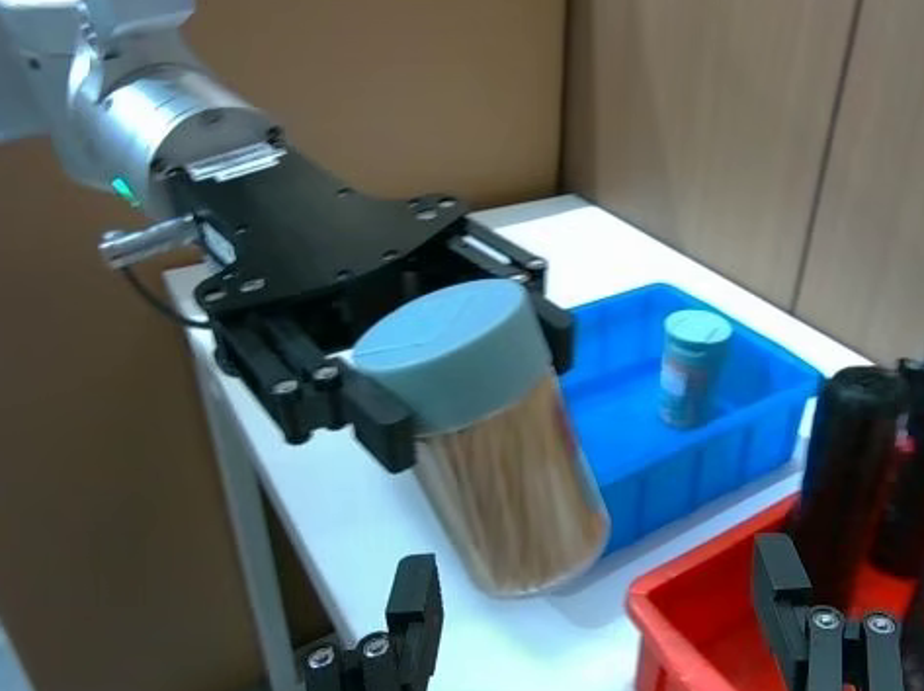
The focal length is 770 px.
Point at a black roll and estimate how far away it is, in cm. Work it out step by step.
Pixel: (848, 467)
Edge pixels: (803, 476), (883, 493)
Size in pixels = √((883 − 803)² + (493 − 476)²) = 82 px
Physical size ≈ 3.8 cm
Depth = focal length × physical size / size in pixels = 770 × 3.8 / 82 = 35.7 cm
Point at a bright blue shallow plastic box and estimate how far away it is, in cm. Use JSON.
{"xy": [657, 471], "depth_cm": 46.0}
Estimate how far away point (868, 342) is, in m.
0.696
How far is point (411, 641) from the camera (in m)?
0.147
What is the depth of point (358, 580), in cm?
44.7
